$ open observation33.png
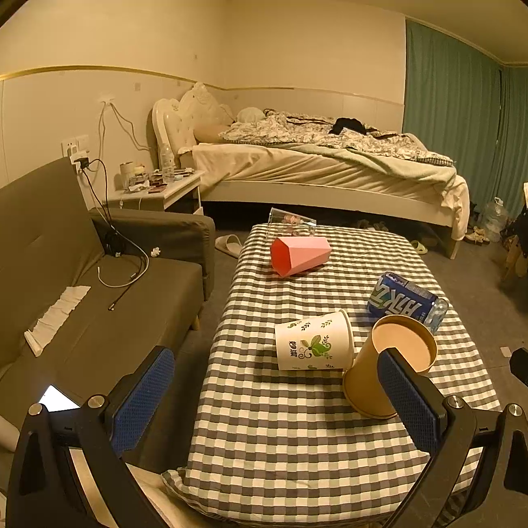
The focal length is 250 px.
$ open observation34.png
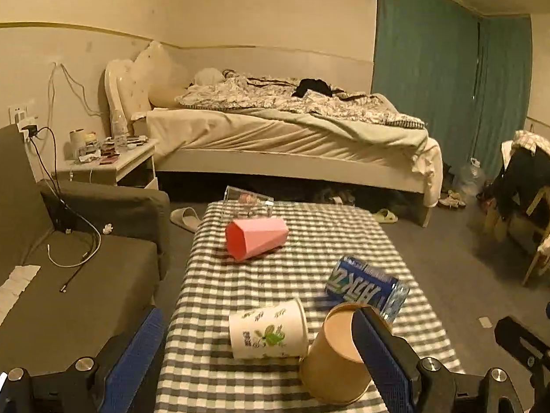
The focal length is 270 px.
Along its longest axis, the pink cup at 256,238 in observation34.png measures 0.106 meters.
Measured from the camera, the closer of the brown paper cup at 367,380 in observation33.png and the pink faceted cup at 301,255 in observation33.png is the brown paper cup.
